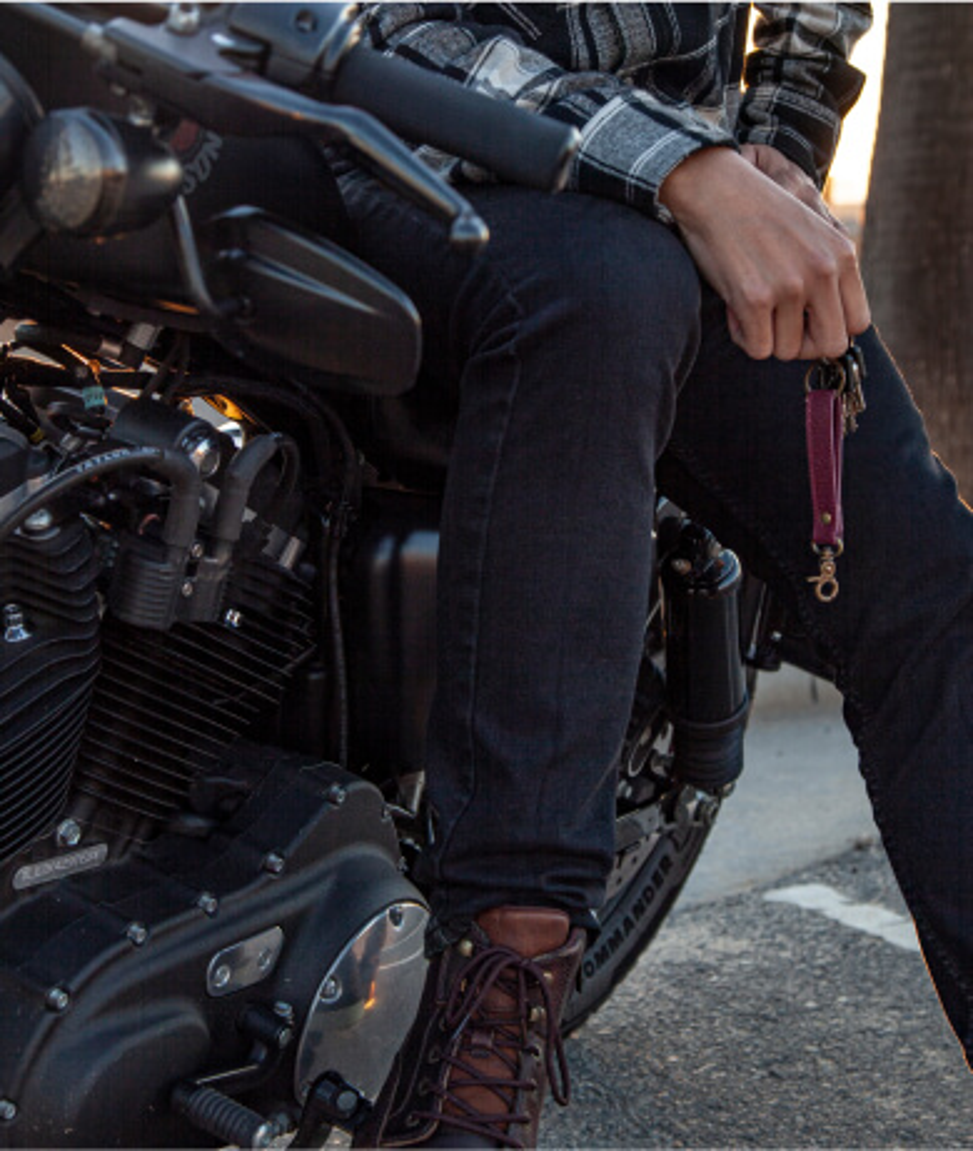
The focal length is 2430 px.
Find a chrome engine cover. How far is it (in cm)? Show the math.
Location: (365, 1002)
Edge pixels: (303, 1099), (415, 905)
Span in the image = sqrt((415 - 303)**2 + (1099 - 905)**2) = 224 px
Real span ~ 12.5 cm
Depth = focal length * real span / span in the image = 2430 * 12.5 / 224 = 135.6 cm
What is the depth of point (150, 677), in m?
1.267
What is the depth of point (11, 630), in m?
1.173
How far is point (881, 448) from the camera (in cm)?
131.3
